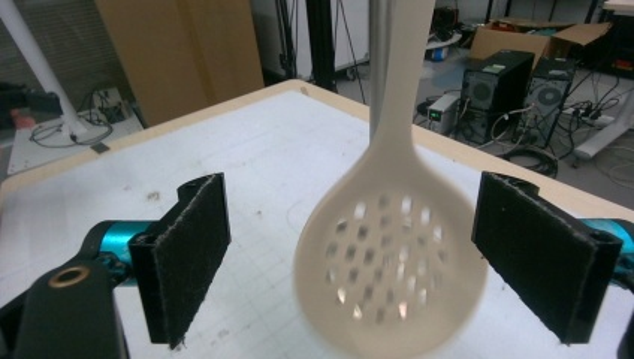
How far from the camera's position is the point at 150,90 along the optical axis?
1782 mm

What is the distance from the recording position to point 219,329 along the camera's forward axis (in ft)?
0.868

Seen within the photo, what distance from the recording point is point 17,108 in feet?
1.238

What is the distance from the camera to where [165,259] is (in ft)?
0.213

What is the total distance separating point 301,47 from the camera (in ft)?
5.270

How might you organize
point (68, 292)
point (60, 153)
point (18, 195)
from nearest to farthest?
point (68, 292) → point (18, 195) → point (60, 153)

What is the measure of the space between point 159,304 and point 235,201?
344mm

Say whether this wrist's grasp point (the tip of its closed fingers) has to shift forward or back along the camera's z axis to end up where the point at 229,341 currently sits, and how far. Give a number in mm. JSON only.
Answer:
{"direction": "forward", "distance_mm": 144}

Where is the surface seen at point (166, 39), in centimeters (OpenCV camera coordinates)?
(-79.3, -73.6, 170.5)

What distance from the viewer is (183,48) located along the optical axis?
176.4cm

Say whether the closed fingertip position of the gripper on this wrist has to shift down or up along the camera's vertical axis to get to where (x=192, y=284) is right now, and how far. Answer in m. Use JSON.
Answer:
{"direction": "down", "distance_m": 0.018}

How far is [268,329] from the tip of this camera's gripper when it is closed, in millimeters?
193

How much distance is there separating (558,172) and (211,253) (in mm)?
1711

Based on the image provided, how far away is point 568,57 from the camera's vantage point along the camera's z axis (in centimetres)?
205.8

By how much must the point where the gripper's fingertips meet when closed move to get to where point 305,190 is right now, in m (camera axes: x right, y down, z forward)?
(-0.023, 0.008, 0.292)

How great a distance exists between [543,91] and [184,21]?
1782mm

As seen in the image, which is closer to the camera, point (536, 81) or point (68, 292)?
point (68, 292)

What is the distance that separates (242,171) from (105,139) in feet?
5.897

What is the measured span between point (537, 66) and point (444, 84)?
2.642ft

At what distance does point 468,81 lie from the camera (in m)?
1.528

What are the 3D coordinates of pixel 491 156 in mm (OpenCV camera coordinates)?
(247, -32, 459)

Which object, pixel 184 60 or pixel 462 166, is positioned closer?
pixel 462 166

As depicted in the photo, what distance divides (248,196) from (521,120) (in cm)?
156.3

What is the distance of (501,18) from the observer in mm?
2710

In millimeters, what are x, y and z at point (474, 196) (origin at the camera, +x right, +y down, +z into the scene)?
(177, 20, 364)

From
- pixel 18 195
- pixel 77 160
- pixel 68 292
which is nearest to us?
pixel 68 292

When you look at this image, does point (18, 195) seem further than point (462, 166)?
Yes
